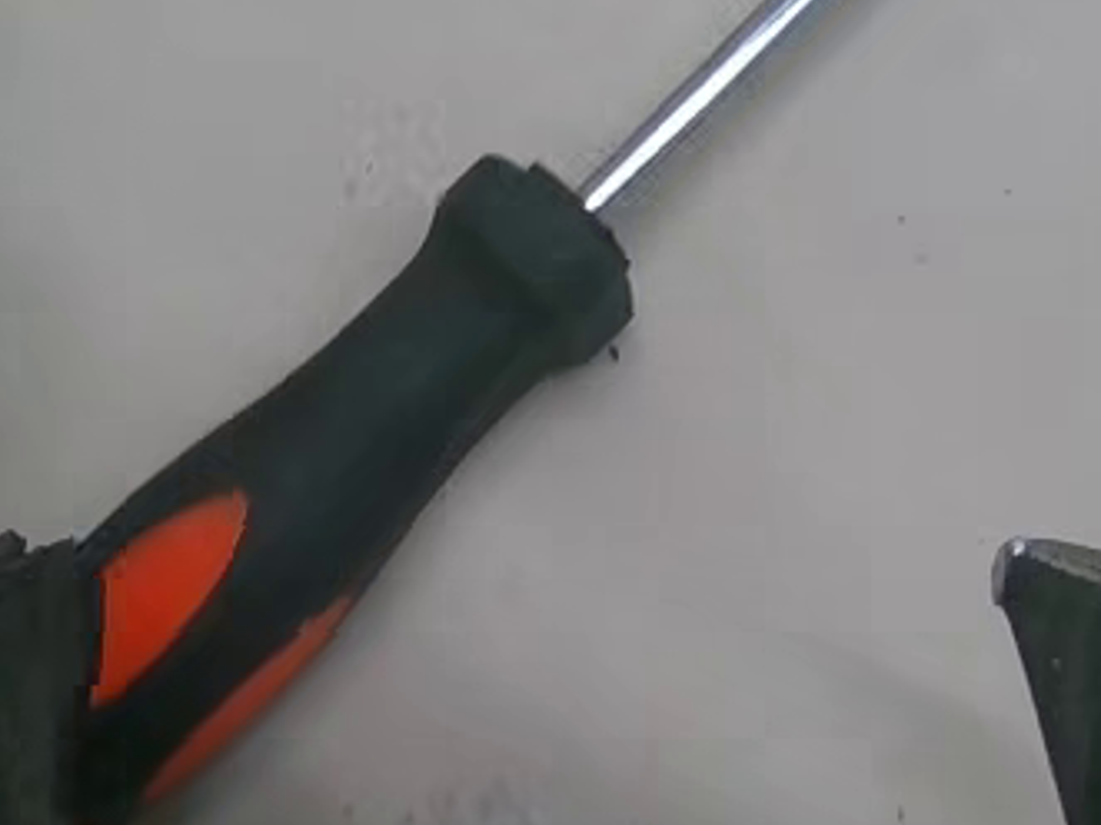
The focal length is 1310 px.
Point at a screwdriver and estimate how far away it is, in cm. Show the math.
Pixel: (234, 563)
Endpoints: (446, 193), (601, 348)
Apparent span = sqrt((601 - 446)**2 + (348 - 193)**2) = 219 px
Real span ~ 2.2 cm
Depth = focal length * real span / apparent span = 1310 * 2.2 / 219 = 13.2 cm
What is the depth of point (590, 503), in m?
0.14
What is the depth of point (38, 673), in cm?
8.6
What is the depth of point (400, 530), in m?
0.13
